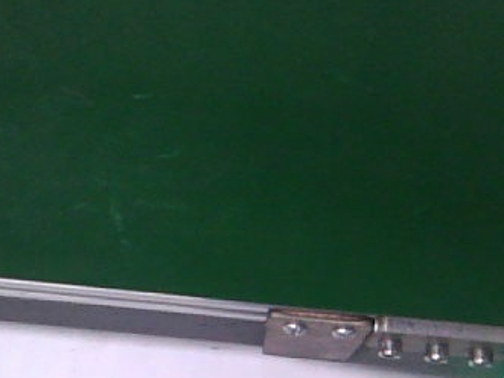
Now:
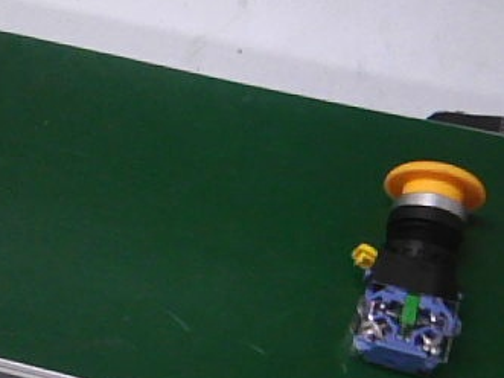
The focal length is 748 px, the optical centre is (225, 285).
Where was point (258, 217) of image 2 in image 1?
[88, 44]
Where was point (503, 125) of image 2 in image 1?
out of view
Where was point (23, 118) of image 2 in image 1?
out of view
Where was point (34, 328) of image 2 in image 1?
out of view
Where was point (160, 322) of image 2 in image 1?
out of view
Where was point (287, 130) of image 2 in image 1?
out of view
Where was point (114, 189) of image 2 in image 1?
out of view
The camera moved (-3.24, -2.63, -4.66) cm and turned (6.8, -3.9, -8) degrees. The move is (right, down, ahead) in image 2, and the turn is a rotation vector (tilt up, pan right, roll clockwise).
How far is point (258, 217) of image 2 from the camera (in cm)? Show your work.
Same point in image 1: (88, 44)
Lens distortion: small
Without the rotation = (88, 44) rotated by (-6.8, 3.9, 8) degrees = (171, 128)
Disparity in y = 128 − 217 = -89 px
Pixels from centre = 128 − 285 = -157 px
Depth = (focal length × move down − pixels from centre × move ahead) / disparity = (748 × (-2.63) − (-157) × (-4.66)) / (-89) = (-1967.24 − 731.62) / (-89) = -2698.86 / (-89) = 30.3 cm
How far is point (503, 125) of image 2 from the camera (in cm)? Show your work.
Same point in image 1: out of view, so can't triangulate
Depth by eye ≈ 34.3 cm
